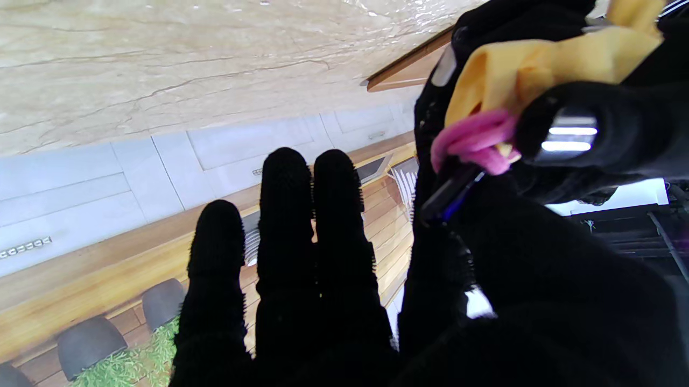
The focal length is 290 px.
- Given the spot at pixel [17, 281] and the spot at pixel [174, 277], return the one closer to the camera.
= spot at pixel [17, 281]
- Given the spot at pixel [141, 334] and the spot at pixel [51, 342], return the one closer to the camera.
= spot at pixel [51, 342]
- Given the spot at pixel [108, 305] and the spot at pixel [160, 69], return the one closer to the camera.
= spot at pixel [160, 69]
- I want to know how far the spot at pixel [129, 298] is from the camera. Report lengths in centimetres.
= 36.3
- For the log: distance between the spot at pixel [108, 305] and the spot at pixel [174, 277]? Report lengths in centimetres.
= 7.5
